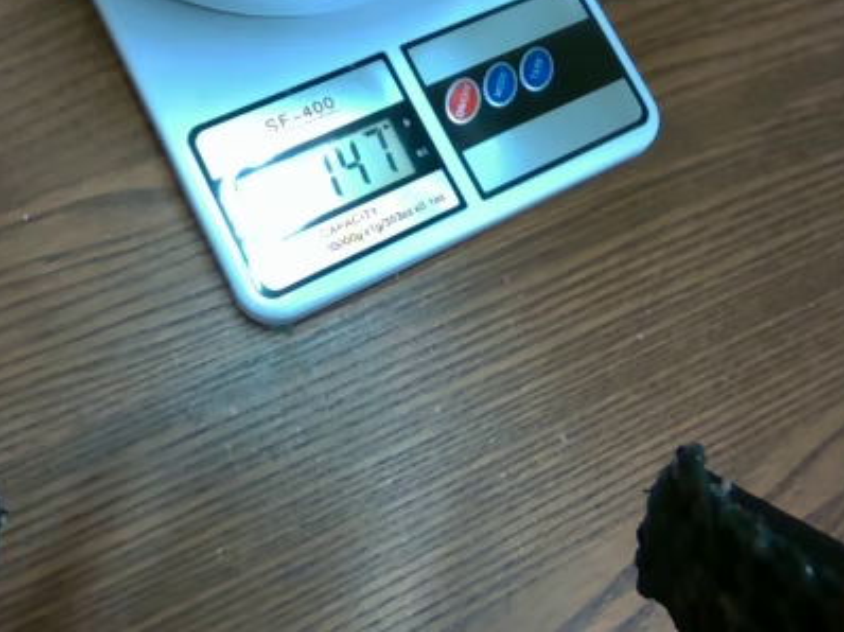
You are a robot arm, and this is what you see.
**if the fingers only open to 0.8 centimeters, is the display seen at 295,189 too wide for them? True or false?**
True.

**i want the scale seen at 389,98 where the display seen at 295,189 is. how far left/right, up/down and forward/back in camera terms?**
Left: 2.8 centimeters / down: 2.9 centimeters / back: 1.1 centimeters.

